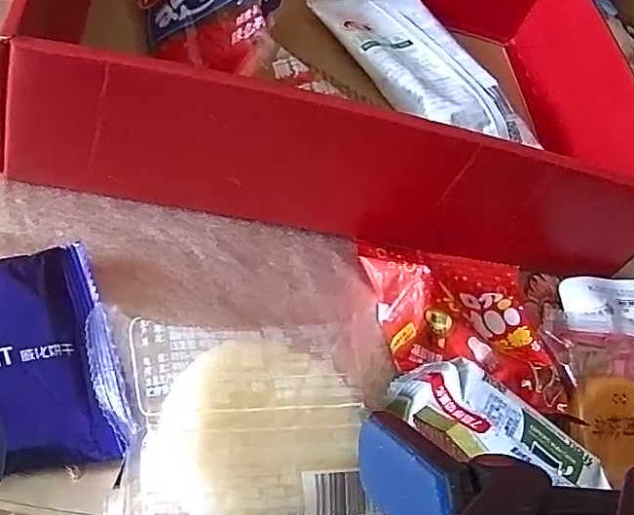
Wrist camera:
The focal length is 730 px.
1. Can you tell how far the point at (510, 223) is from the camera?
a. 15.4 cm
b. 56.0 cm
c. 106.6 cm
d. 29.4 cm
d
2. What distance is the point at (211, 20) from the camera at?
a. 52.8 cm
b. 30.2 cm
b
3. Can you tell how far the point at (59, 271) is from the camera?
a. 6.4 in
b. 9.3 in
b
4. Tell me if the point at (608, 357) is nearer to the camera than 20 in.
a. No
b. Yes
b
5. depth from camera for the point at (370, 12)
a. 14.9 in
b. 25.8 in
a
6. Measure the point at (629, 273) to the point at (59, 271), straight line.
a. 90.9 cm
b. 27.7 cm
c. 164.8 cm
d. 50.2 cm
b
